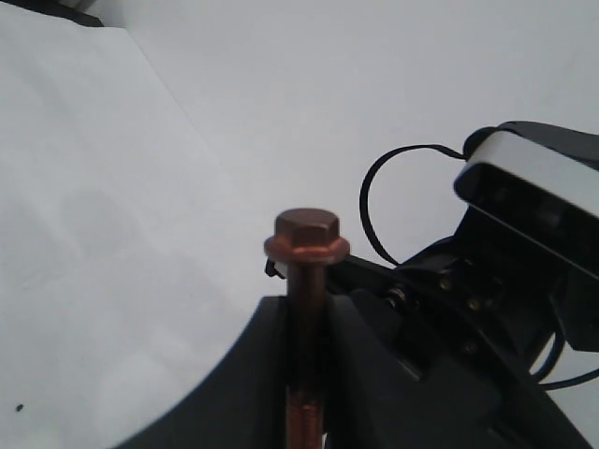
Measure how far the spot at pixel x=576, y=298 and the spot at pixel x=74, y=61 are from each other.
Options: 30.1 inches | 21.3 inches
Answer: 21.3 inches
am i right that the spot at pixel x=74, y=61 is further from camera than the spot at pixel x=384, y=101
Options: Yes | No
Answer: No
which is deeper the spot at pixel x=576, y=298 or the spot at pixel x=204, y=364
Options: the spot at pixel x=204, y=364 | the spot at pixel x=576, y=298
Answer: the spot at pixel x=204, y=364
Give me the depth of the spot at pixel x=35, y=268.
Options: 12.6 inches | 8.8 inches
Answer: 12.6 inches
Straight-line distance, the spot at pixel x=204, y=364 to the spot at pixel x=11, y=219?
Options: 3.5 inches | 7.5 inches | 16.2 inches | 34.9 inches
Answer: 7.5 inches
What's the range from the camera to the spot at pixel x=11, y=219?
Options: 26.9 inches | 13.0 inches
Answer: 13.0 inches
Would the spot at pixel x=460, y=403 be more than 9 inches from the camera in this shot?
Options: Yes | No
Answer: No
